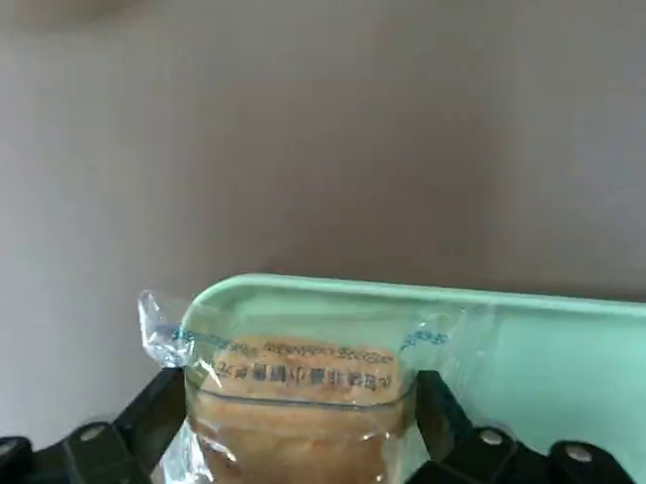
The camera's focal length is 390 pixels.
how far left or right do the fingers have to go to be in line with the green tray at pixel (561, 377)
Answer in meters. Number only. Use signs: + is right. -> 0.101
